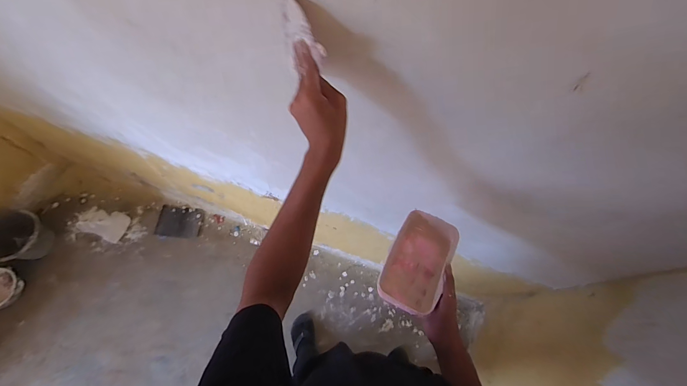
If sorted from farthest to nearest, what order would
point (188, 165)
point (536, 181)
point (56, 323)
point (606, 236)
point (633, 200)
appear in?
point (56, 323), point (188, 165), point (606, 236), point (633, 200), point (536, 181)

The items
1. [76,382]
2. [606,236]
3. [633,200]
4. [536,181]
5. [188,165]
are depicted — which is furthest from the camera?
[76,382]

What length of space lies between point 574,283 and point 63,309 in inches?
85.09

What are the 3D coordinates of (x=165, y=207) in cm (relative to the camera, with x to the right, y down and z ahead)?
(-94.2, 7.8, 167.7)

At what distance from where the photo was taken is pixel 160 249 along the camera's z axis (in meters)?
1.618

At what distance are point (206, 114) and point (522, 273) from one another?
1078 millimetres

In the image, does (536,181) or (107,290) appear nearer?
(536,181)

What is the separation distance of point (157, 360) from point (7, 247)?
83.8 cm

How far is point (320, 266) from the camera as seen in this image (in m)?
1.613

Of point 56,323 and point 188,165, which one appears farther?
point 56,323

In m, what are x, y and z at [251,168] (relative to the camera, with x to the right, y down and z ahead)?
(-0.295, -0.078, 1.021)

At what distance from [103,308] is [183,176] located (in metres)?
0.711

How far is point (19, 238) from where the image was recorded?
55.61 inches

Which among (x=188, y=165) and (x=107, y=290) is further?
(x=107, y=290)

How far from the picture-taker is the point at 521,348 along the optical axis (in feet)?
3.759

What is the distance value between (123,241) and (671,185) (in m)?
2.077

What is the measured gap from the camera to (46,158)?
1.625m

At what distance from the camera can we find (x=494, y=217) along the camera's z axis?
73.1 centimetres

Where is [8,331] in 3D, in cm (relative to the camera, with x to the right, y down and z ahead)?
(-153.8, 63.3, 145.3)

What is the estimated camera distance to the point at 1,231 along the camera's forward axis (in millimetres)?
1393

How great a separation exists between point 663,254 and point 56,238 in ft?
7.517

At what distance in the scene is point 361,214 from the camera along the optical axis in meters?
1.033

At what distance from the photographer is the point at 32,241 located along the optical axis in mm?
1459
